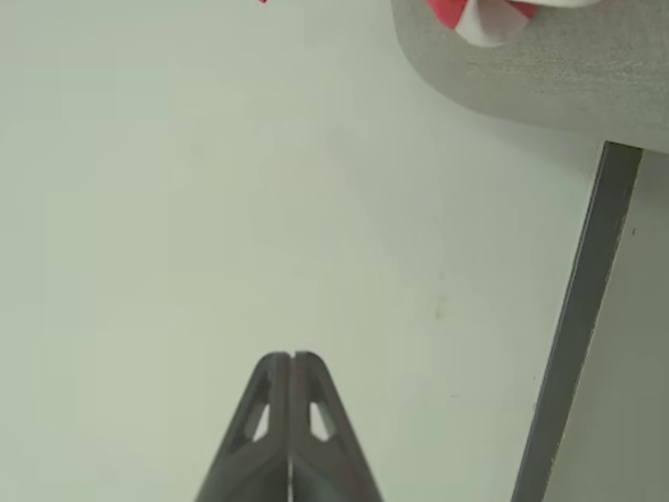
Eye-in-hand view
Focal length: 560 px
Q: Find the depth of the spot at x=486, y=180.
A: The depth is 24.7 in.
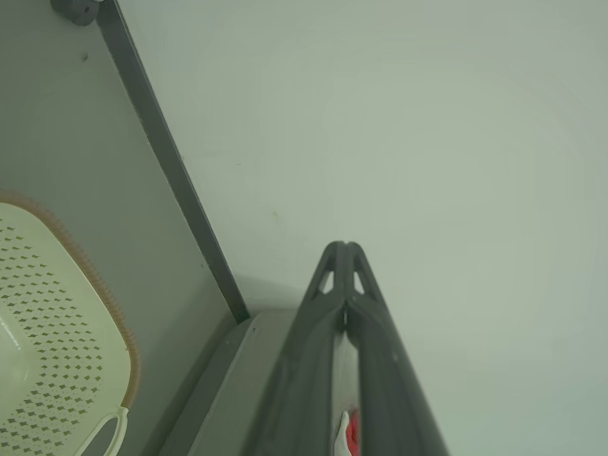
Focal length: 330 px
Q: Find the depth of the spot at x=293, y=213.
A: The depth is 27.3 in.
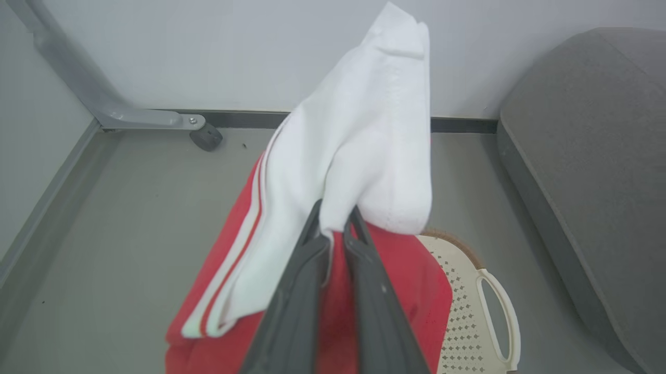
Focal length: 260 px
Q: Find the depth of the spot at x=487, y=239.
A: The depth is 21.3 in.
